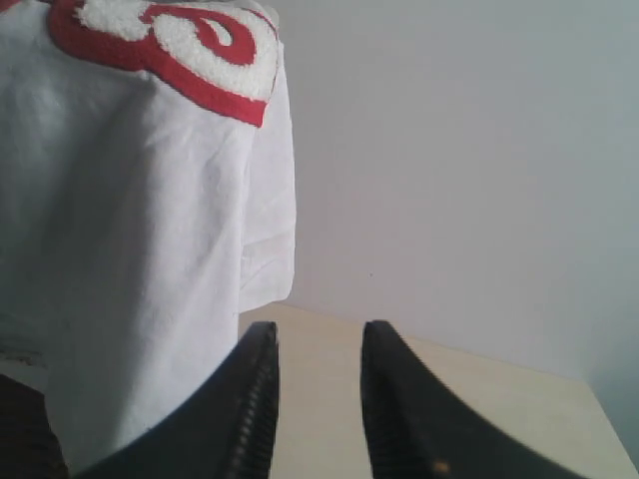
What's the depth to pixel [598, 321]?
Roughly 62.2 cm

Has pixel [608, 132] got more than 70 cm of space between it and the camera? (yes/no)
No

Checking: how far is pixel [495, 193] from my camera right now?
Roughly 56.1 cm

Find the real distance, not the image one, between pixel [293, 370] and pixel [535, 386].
Roughly 32.5 cm

